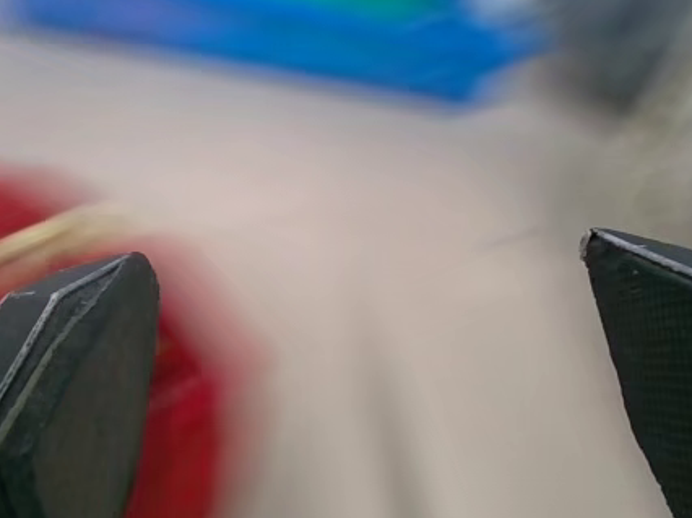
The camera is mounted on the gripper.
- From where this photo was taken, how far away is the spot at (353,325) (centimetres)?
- ~23.1 cm
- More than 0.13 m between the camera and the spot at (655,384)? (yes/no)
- No
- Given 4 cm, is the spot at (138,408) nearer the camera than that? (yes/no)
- No
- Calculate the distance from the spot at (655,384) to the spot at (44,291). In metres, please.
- ~0.075 m
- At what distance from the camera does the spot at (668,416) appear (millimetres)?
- ~80 mm
